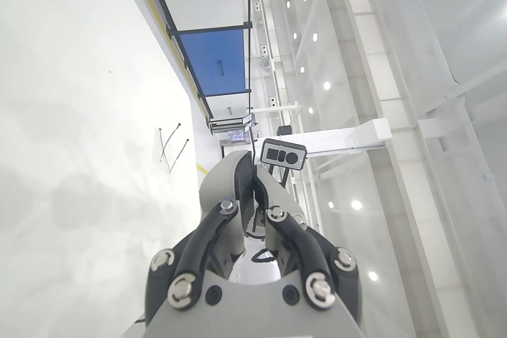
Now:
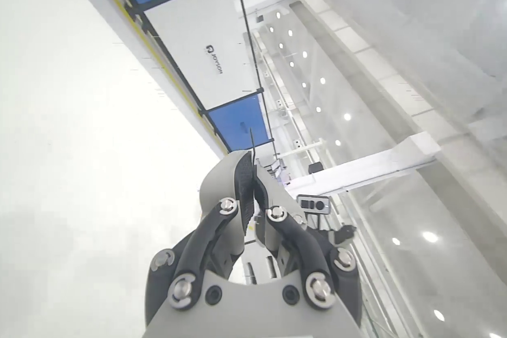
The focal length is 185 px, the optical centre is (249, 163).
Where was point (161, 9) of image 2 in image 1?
out of view
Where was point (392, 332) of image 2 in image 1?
hidden
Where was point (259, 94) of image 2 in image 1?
[245, 30]
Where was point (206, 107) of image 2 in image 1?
[178, 27]
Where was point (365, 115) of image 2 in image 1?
[341, 88]
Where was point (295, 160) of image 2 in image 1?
[267, 118]
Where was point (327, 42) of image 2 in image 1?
out of view
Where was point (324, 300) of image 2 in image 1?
on the gripper
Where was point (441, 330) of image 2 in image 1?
hidden
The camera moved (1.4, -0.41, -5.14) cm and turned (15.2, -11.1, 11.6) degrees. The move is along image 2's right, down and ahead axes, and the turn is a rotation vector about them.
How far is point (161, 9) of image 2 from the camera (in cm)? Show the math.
In image 1: out of view, so can't triangulate
Estimated depth ≈ 167.5 cm
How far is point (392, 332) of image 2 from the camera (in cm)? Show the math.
In image 1: hidden, so can't triangulate
Estimated depth ≈ 397.8 cm
